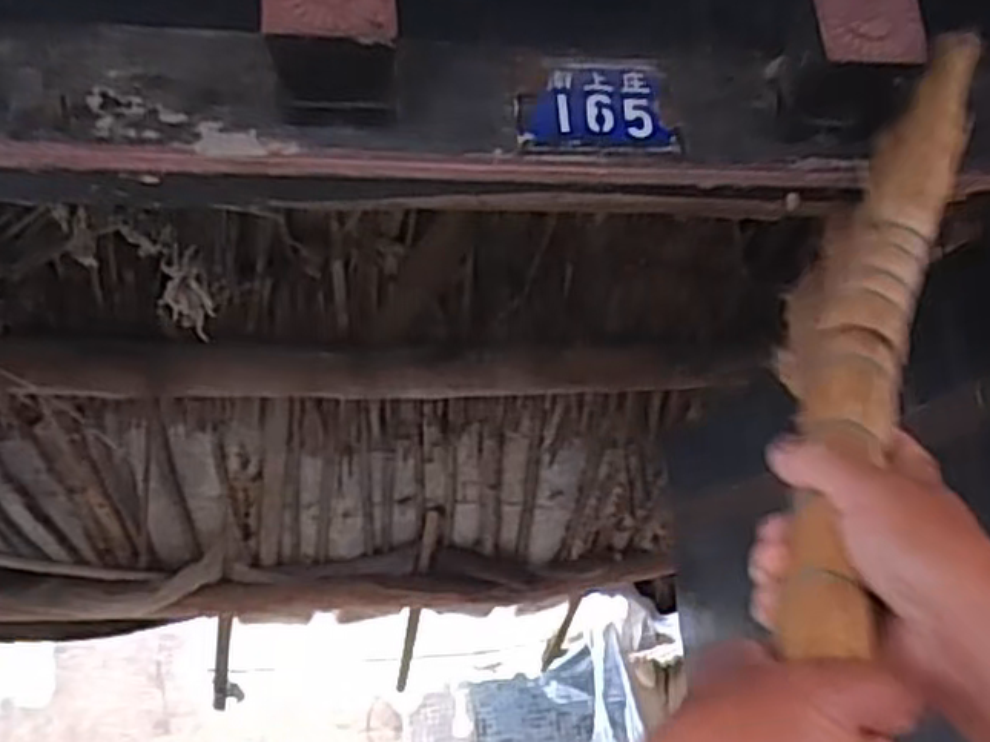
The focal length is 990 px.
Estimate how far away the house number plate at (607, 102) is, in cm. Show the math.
Opposite edges: (516, 131), (678, 133)
Actual span ≈ 10.6 cm
Apparent span = √((678 - 516)² + (133 - 131)²) = 162 px
Distance from the camera = focal length × actual span / apparent span = 990 × 10.6 / 162 = 64.8 cm
